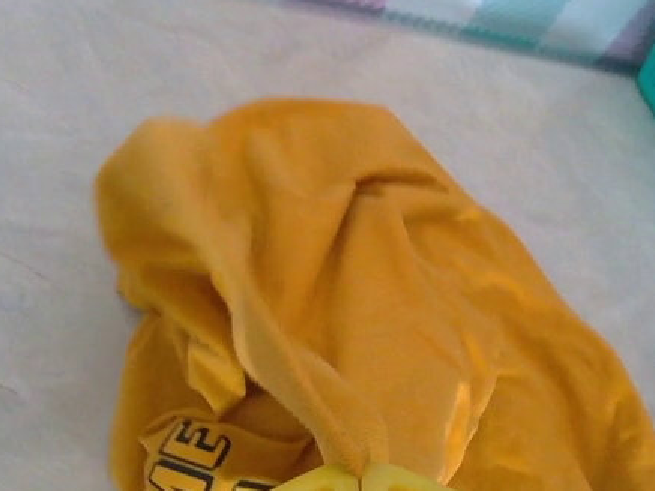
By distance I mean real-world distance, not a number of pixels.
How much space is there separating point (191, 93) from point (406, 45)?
19.5 cm

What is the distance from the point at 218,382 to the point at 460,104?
0.319 m

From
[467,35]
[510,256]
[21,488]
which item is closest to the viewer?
[21,488]

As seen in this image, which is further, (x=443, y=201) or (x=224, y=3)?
(x=224, y=3)

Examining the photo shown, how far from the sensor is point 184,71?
15.06 inches

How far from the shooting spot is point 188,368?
0.827 ft

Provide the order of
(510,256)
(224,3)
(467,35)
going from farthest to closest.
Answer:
1. (467,35)
2. (224,3)
3. (510,256)

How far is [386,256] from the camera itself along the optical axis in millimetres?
259

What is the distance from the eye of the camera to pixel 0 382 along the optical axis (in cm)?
25.2

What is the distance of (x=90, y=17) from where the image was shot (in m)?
0.379

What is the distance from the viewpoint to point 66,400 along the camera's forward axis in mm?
256

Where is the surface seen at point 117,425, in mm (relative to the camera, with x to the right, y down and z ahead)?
(-90, 77, 253)

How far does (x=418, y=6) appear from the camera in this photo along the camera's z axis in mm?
521

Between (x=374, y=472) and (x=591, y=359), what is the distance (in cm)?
26.0

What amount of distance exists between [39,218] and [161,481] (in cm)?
14.7

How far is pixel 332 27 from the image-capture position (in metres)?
0.460

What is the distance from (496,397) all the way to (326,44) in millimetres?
292

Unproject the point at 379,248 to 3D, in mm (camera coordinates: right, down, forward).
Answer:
(23, 2, 262)

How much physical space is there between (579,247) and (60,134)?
35.2 cm

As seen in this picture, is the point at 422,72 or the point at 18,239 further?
the point at 422,72

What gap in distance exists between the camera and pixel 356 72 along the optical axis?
1.454ft

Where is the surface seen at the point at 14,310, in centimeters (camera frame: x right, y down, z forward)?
(-14.1, 2.9, 27.0)
